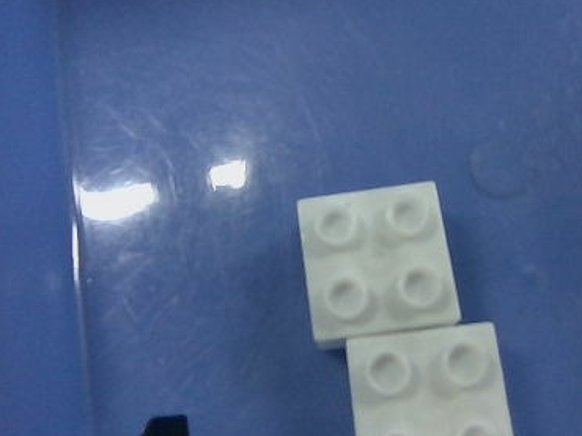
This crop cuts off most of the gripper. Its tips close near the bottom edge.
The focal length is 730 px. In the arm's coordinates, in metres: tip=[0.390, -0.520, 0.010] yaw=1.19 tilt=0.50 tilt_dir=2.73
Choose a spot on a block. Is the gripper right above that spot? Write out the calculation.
Block: pixel (376, 260)
Going straight down, the gripper lands at: (407, 430)
Gap right in the image ≈ -0.006 m
Gap up in the image ≈ 0.035 m
Image right, in the arm's axes = (cos(yaw), sin(yaw)) = (cos(1.19), sin(1.19)) = (0.372, 0.928)
Image up, in the arm's axes = (-sin(yaw), cos(yaw)) = (-0.928, 0.372)
Move = gap right × image right + gap up × image up = -0.006 × (0.372, 0.928) + 0.035 × (-0.928, 0.372) = (-0.035, 0.007) m
Target = tip + move = (0.390, -0.520) + (-0.035, 0.007) = (0.355, -0.513) m
Distance to move = √((-0.035)² + 0.007²) = 0.036 m
Lined up (within 0.02 m)? 0.036 ≥ 0.02, so no
